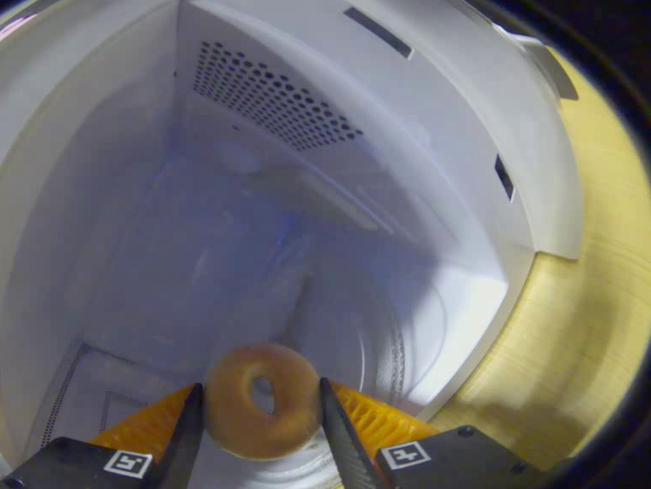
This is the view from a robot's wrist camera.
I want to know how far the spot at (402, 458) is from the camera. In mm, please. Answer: 56 mm
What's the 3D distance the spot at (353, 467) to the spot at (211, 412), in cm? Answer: 7.5 cm
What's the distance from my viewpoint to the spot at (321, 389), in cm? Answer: 12.2 cm
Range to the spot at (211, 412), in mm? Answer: 98 mm
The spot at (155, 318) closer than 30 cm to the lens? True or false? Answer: True
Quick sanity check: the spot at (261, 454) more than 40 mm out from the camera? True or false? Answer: True
